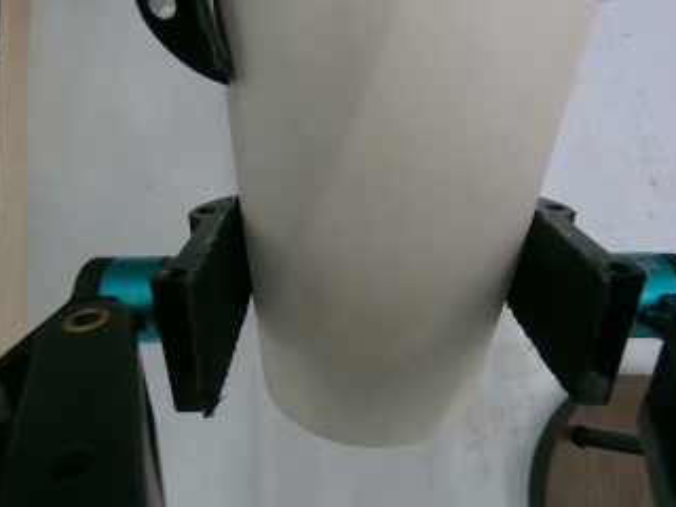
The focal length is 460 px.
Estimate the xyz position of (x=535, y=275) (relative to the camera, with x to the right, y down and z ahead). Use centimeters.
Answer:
(3.9, 0.4, 9.1)

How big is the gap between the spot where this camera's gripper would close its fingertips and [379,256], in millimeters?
36

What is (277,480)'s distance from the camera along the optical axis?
165 mm

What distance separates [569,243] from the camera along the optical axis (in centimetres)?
8.1

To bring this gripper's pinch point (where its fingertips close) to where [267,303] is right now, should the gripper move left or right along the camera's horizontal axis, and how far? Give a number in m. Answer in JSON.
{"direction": "left", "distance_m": 0.024}

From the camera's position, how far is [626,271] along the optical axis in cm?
7.2

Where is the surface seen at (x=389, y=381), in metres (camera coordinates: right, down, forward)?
(0.010, 0.025, 0.091)

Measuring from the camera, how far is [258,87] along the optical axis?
7.2 centimetres

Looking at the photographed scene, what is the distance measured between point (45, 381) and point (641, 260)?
8.9 cm

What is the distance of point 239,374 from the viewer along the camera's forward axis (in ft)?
0.565

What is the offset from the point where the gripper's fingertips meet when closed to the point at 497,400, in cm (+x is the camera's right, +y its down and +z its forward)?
(5.7, 5.5, 7.7)

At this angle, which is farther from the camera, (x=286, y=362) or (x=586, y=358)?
(x=286, y=362)

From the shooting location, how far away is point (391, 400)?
0.309ft

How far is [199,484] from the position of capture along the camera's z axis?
0.160 meters

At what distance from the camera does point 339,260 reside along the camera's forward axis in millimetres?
79

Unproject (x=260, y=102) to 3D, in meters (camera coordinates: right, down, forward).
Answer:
(-0.012, -0.024, 0.073)

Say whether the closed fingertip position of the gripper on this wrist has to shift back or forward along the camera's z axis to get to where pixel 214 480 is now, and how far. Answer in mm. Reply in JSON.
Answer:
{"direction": "forward", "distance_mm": 49}

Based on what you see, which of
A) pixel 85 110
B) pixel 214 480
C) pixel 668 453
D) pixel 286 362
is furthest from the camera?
pixel 85 110

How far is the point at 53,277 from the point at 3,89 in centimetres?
8.4

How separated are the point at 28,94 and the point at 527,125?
0.199 meters

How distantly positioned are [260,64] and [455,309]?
0.177ft

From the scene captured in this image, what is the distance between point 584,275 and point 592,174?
7.28 inches

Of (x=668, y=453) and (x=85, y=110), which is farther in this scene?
(x=85, y=110)

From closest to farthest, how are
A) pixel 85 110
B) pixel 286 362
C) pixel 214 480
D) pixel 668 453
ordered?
pixel 668 453
pixel 286 362
pixel 214 480
pixel 85 110

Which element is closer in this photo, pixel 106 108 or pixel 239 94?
pixel 239 94

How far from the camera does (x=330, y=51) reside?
0.206ft

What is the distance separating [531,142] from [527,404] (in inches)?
5.94
